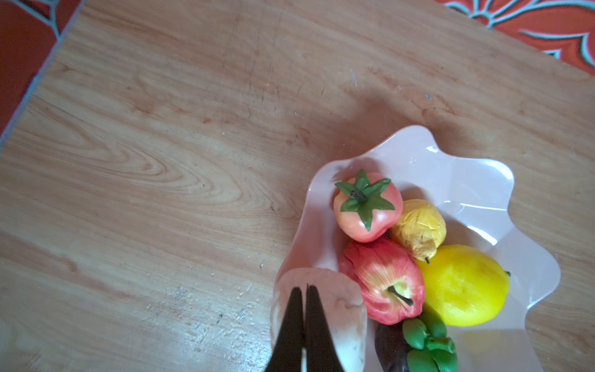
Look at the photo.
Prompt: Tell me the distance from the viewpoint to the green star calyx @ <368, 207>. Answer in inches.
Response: 6.4

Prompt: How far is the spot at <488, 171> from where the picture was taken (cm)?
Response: 19.9

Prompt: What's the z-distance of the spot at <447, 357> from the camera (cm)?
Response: 15.9

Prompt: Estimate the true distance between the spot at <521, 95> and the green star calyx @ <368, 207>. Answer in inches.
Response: 12.2

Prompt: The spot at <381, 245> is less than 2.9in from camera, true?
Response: no

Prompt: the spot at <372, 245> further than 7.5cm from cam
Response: yes

